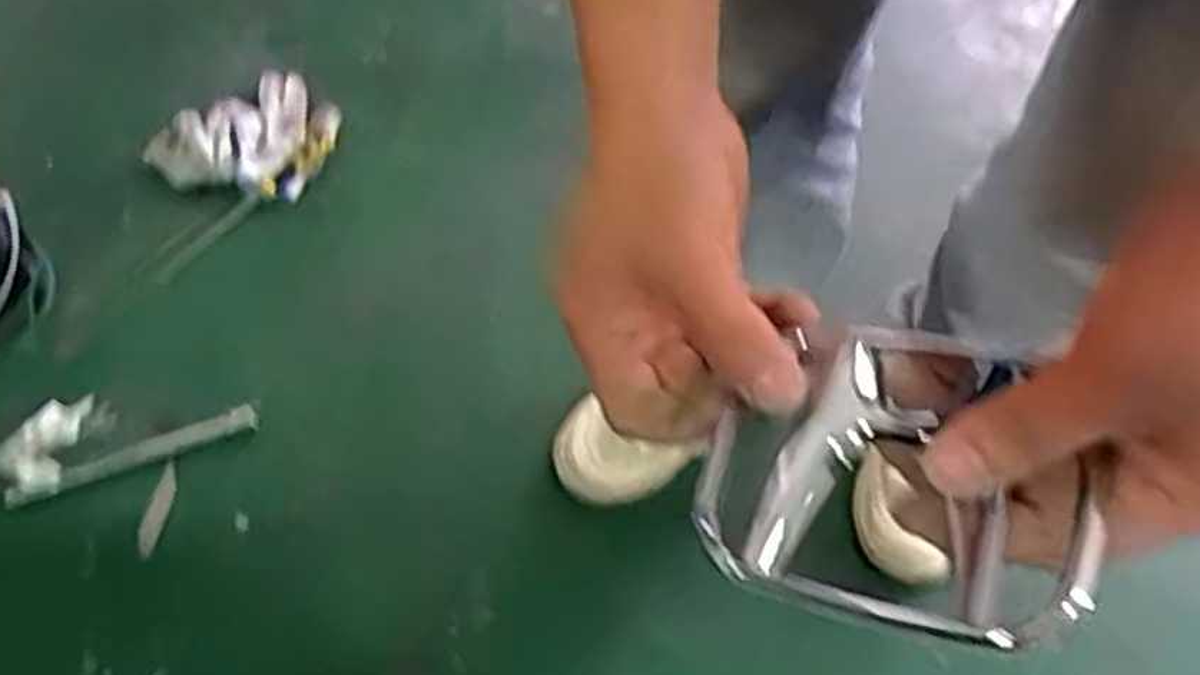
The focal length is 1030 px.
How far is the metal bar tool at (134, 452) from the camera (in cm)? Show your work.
Opposite edges: (4, 502), (258, 415)
Actual span across the view ~ 26.4 cm
Span in the image = sqrt((258 - 4)**2 + (502 - 415)**2) = 268 px
Distance from the camera = focal length * actual span / span in the image = 1030 * 26.4 / 268 = 101.5 cm
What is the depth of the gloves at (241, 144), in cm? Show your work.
Opposite edges: (144, 147), (336, 145)
Actual span across the view ~ 22.5 cm
Span in the image = sqrt((336 - 144)**2 + (147 - 145)**2) = 192 px
Distance from the camera = focal length * actual span / span in the image = 1030 * 22.5 / 192 = 120.7 cm
